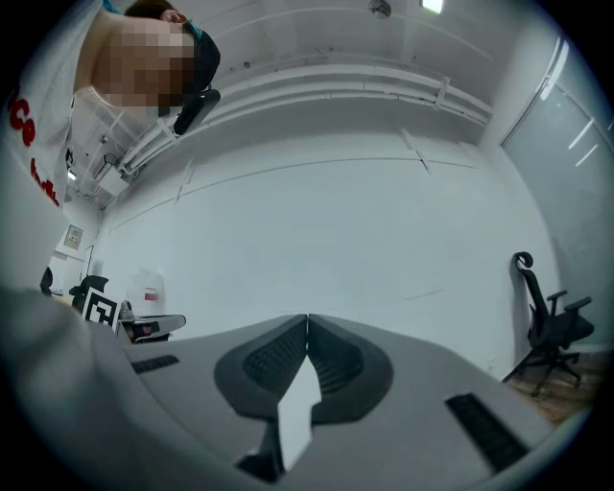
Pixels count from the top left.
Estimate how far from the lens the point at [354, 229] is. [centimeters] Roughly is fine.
77 cm, roughly.
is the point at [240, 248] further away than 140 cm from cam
no
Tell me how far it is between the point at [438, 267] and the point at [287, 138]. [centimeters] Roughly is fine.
~151 cm
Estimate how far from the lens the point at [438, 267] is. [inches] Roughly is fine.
Its depth is about 25 in.
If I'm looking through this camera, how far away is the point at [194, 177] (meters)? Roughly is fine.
Roughly 1.14 m.
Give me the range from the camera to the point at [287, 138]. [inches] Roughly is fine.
It's roughly 45 in from the lens.
